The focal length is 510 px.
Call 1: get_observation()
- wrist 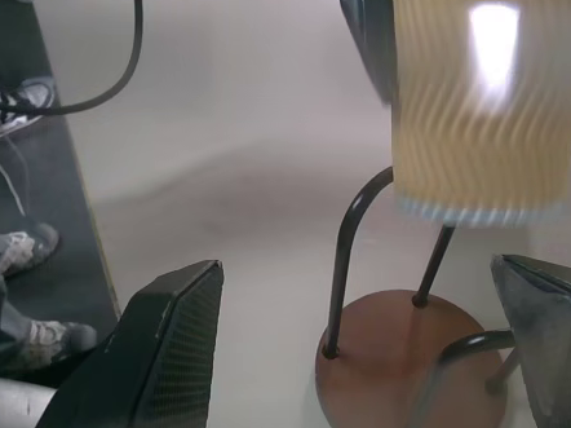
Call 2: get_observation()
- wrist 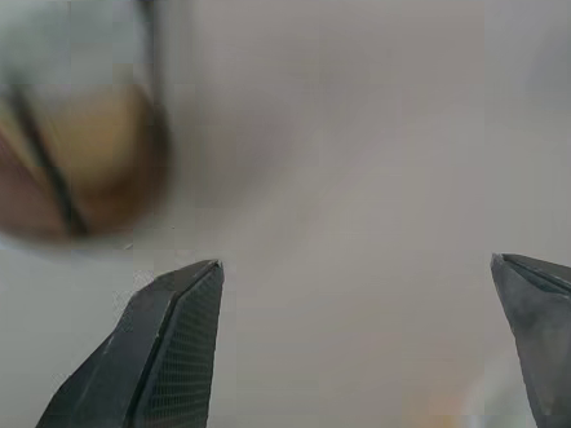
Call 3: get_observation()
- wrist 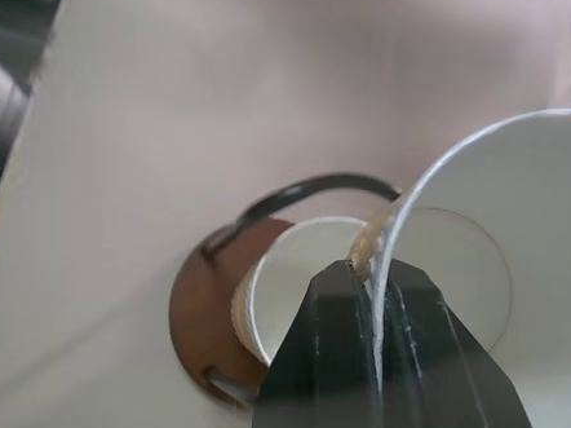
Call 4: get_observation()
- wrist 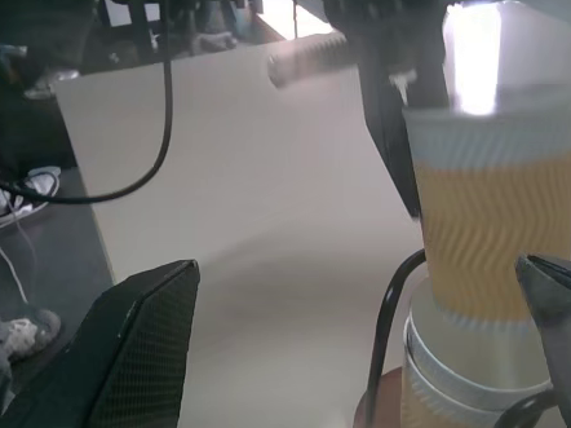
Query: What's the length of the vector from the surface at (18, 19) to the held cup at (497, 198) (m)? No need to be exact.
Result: 0.23 m
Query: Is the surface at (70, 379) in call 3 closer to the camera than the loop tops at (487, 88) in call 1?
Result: no
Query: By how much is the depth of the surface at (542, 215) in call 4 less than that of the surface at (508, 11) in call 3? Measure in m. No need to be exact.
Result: 0.26 m
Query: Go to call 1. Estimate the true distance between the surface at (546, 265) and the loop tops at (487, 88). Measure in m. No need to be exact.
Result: 0.06 m
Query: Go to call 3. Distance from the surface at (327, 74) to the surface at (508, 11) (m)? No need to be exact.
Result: 0.19 m
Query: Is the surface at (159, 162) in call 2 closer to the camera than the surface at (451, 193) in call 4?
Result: no
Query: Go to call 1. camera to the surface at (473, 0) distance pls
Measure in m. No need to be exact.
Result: 0.13 m
